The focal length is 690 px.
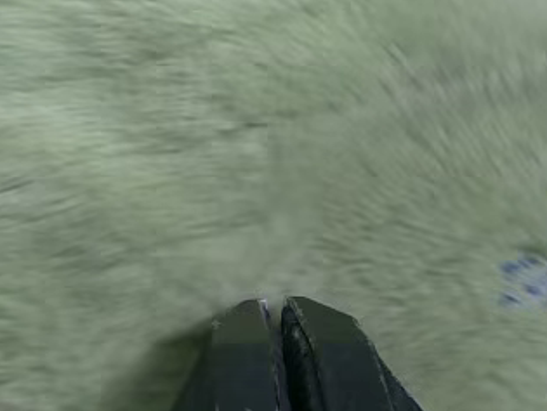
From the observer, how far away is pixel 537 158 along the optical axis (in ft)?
0.41

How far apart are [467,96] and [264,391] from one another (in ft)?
0.25

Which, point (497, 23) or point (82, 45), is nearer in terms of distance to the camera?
point (82, 45)

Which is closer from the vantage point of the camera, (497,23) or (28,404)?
(28,404)

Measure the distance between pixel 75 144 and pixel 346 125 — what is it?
44mm

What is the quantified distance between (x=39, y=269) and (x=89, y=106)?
1.02 inches

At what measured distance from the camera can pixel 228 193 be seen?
103mm

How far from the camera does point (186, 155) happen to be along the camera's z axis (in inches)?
4.06

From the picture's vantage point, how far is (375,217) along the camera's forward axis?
109 mm

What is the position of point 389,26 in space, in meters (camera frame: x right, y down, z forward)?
(0.020, -0.031, 0.127)

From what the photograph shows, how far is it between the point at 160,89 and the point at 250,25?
2.0 centimetres

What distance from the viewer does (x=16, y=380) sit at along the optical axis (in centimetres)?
8.1

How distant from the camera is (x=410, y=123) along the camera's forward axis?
12.0 centimetres

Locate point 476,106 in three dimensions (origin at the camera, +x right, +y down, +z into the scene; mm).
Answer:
(36, -17, 128)

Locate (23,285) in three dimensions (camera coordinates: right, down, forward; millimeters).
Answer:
(-32, 10, 86)

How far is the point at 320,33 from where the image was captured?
0.12 meters

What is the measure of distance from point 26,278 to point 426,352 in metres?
0.06

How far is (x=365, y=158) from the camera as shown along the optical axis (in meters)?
0.11

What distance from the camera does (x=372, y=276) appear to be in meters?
0.10

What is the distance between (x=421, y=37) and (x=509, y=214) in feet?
0.12
